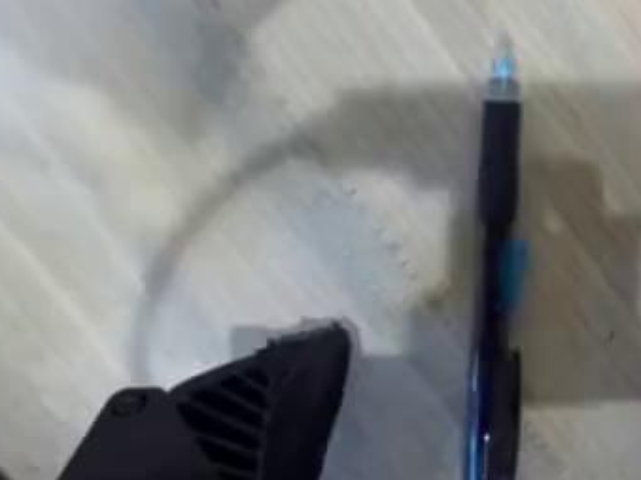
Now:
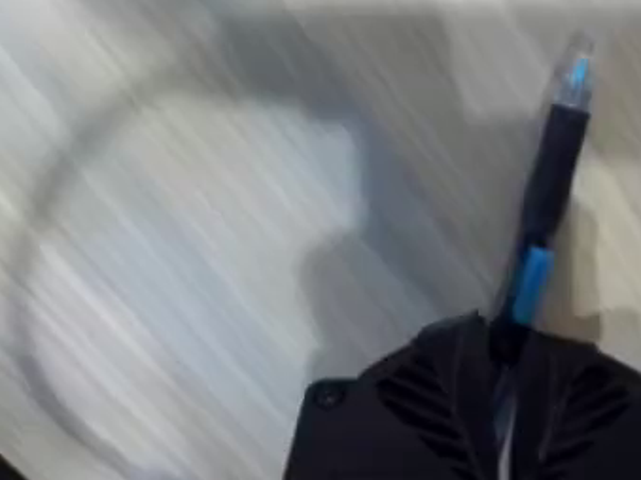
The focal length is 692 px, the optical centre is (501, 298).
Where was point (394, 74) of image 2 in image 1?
[380, 162]
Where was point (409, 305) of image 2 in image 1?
[398, 371]
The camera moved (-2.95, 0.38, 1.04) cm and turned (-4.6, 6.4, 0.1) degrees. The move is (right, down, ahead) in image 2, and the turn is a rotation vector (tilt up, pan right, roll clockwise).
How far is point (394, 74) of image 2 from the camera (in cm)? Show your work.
Match in image 1: (380, 162)
Lens distortion: small
Corrected for the turn = (380, 162) rotated by (4.6, -6.4, -0.1) degrees = (295, 99)
Disparity in x = 295 - 394 = -99 px
Pixels from centre = 295 - 501 = -206 px
Depth = (focal length * move right - pixels from centre * move ahead) / disparity = (692 * (-2.95) - (-206) * 1.04) / (-99) = (-2041.4 - (-214.24)) / (-99) = -1827.16 / (-99) = 18.5 cm
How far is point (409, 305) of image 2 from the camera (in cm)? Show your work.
Match in image 1: (398, 371)
Lens distortion: small
Corrected for the turn = (398, 371) rotated by (4.6, -6.4, -0.1) degrees = (318, 316)
Disparity in x = 318 - 409 = -91 px
Pixels from centre = 318 - 501 = -183 px
Depth = (focal length * move right - pixels from centre * move ahead) / disparity = (692 * (-2.95) - (-183) * 1.04) / (-91) = (-2041.4 - (-190.32)) / (-91) = -1851.08 / (-91) = 20.3 cm
